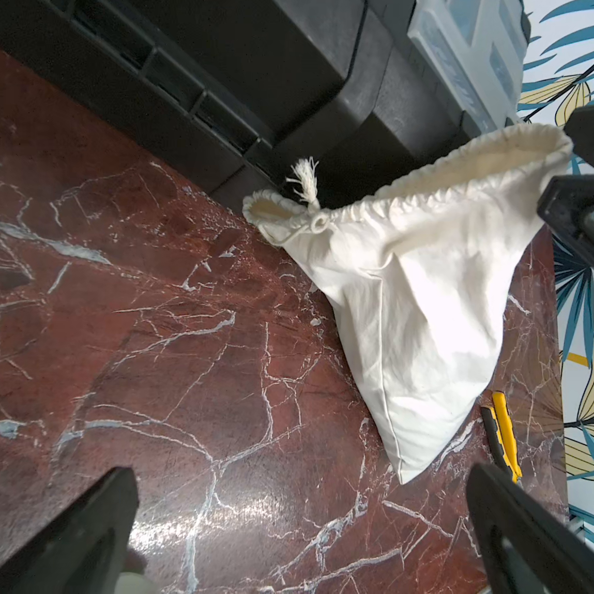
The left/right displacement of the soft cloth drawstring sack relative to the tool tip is 6 centimetres right.
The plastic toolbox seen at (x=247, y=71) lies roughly 15 centimetres from the fingertips.
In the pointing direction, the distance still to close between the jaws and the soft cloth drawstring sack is 11 centimetres.
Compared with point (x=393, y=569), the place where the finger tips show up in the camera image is higher.
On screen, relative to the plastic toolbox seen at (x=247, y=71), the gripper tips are lower.
